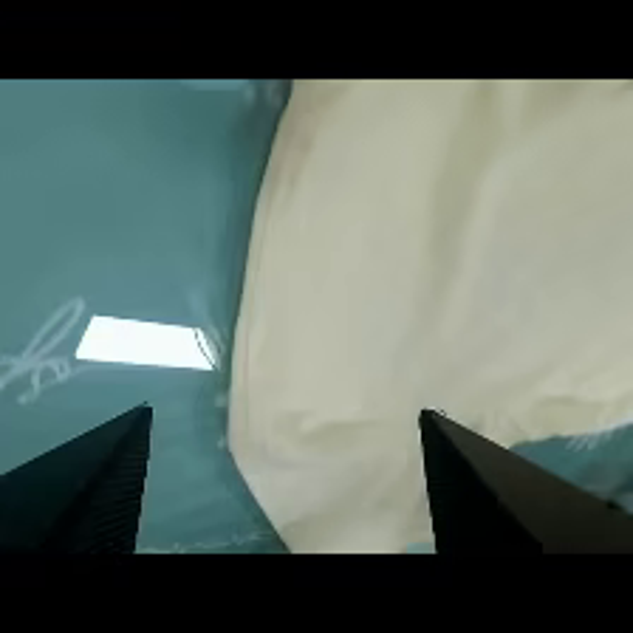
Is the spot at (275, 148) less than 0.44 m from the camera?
yes
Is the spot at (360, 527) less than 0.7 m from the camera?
yes
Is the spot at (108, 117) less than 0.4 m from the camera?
yes
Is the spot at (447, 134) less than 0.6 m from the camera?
yes
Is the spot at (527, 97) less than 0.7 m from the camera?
yes
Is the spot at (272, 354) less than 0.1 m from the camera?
no
